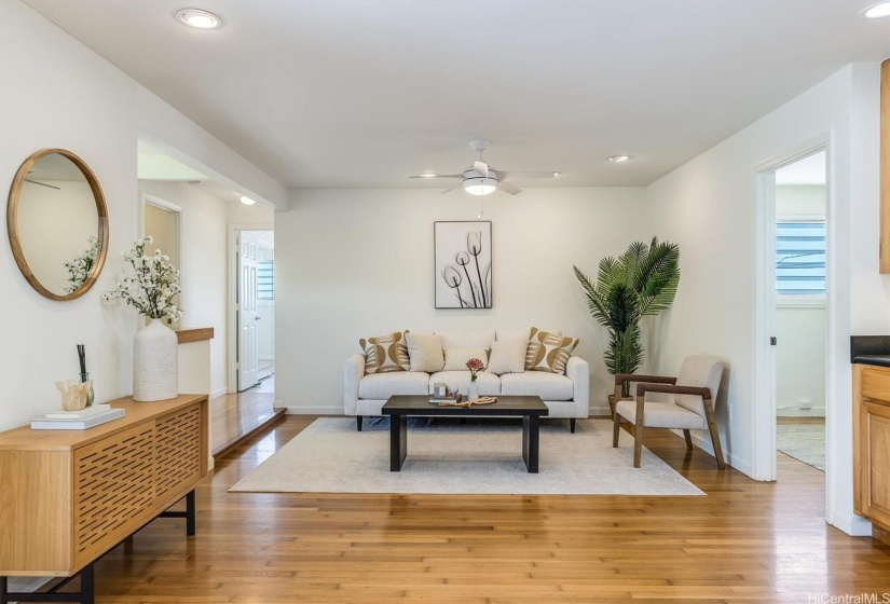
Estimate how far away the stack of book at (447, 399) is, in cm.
425.0
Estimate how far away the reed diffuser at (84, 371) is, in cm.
245.5
